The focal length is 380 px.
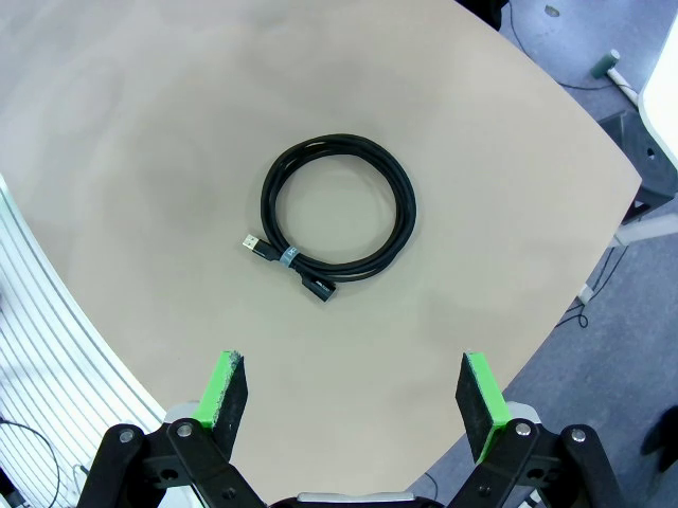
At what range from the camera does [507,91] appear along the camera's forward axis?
0.390 metres

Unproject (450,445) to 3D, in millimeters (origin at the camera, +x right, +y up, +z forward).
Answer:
(116, -190, 361)

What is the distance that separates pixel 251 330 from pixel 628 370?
1.541 metres

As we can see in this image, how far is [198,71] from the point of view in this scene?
39.6 cm

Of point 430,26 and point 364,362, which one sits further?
point 430,26

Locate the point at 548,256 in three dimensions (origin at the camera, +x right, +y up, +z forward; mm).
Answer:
(226, 9, 376)

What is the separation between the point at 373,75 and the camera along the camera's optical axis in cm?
39.3

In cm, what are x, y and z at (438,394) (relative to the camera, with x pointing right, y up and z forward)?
(9.9, -13.2, 36.6)

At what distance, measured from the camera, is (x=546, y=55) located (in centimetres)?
133.0

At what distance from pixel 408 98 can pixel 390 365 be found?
0.284m

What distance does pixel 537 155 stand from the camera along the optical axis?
1.260ft

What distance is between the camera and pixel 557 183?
1.251 feet

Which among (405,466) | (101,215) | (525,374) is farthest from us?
(525,374)

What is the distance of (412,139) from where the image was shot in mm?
386

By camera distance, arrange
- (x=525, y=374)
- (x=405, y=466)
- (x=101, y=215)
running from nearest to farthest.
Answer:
(x=405, y=466), (x=101, y=215), (x=525, y=374)

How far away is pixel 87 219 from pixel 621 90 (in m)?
2.010

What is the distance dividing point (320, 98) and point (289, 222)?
0.142 meters

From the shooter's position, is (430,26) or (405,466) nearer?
(405,466)

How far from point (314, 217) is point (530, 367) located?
115.5 centimetres

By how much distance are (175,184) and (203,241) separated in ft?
0.244

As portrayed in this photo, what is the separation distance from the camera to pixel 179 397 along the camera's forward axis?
0.367 meters

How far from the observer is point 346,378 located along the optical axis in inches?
14.51
